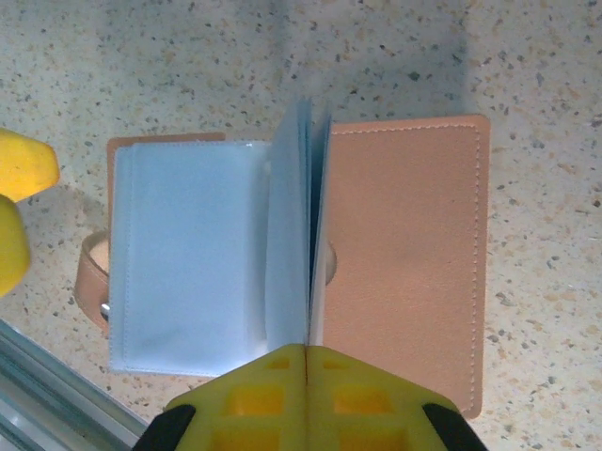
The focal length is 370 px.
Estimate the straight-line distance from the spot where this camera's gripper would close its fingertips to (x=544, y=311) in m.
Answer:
0.09

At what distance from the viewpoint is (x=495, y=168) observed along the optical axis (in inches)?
5.17

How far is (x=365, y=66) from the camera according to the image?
0.14 metres

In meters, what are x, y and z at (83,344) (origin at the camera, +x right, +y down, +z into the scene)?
(-0.111, 0.058, 0.185)

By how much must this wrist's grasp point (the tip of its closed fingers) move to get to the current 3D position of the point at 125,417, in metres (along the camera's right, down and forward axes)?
(-0.088, 0.058, 0.086)

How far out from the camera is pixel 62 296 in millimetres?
188

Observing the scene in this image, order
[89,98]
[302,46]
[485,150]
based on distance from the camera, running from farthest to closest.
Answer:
[89,98] → [302,46] → [485,150]

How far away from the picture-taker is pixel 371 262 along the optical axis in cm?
12.7

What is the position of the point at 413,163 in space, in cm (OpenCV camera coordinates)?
(3.9, -2.3, 12.9)

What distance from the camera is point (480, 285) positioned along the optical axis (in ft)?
0.41

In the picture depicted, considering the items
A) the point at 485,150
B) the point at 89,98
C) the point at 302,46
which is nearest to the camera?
the point at 485,150

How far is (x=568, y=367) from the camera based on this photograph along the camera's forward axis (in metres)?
0.13

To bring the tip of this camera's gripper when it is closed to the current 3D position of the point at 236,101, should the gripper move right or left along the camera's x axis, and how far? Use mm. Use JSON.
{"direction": "left", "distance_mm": 30}

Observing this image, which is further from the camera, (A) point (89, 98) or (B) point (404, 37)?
(A) point (89, 98)

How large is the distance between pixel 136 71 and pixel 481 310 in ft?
0.59

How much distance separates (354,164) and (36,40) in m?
0.18

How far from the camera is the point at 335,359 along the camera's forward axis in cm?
8.1

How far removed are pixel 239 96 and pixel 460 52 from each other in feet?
0.29

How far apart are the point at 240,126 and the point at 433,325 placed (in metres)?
0.11

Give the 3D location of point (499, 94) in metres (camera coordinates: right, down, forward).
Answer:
(0.070, -0.048, 0.131)

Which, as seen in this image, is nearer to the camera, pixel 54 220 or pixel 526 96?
pixel 526 96

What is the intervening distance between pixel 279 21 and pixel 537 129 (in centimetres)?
10.8

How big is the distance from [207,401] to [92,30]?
7.59 inches

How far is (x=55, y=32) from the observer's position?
186 mm

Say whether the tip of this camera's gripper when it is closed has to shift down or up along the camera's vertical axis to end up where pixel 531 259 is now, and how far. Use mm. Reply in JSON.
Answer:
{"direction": "up", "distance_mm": 24}

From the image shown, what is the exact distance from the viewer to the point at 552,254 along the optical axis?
0.417 feet
